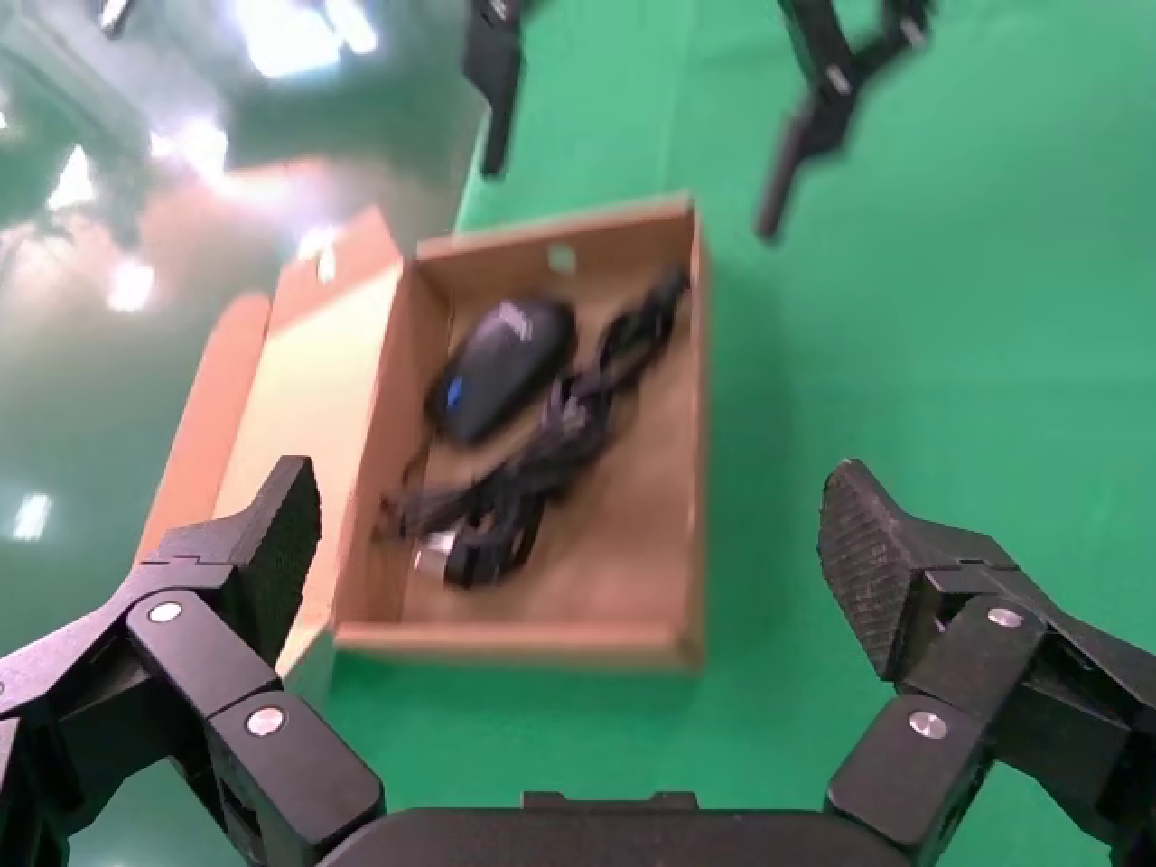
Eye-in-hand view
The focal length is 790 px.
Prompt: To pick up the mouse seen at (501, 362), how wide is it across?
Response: 0.053 m.

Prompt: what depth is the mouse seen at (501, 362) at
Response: 0.444 m.

